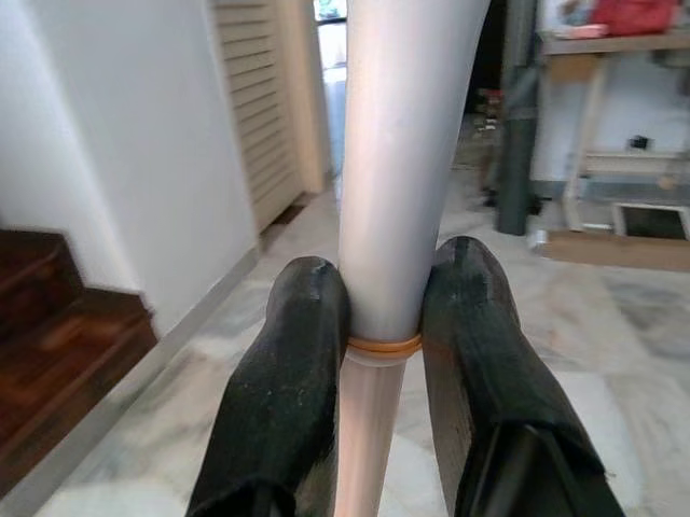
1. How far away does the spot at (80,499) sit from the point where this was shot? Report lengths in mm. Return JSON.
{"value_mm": 933}
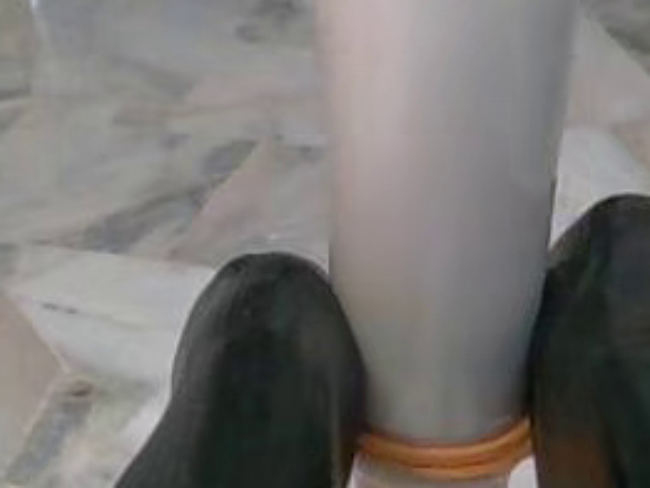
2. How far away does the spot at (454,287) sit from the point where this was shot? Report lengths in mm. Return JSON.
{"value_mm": 88}
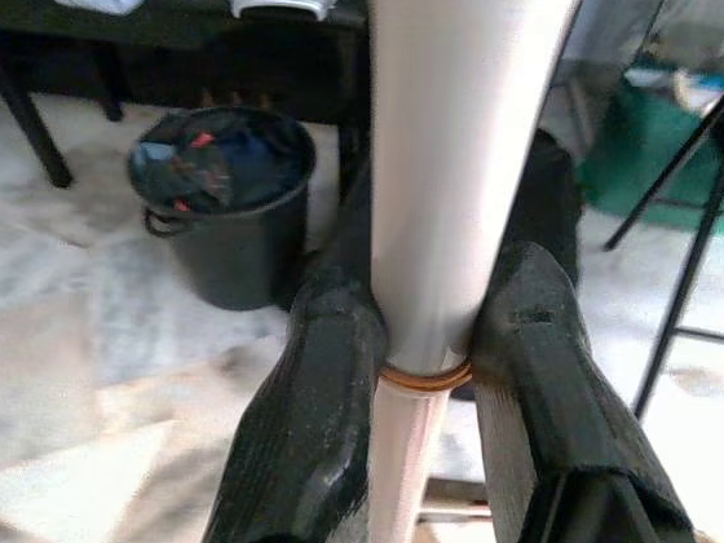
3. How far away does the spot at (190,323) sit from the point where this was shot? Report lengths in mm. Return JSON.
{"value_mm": 984}
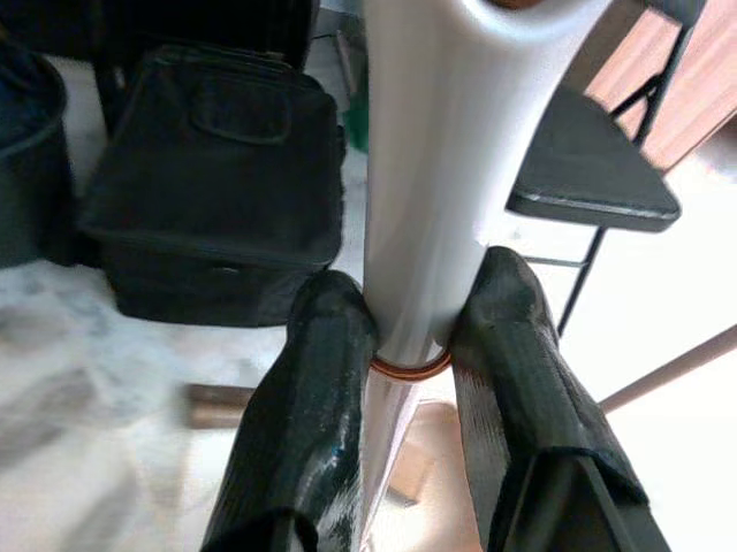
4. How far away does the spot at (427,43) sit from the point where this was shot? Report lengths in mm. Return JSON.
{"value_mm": 69}
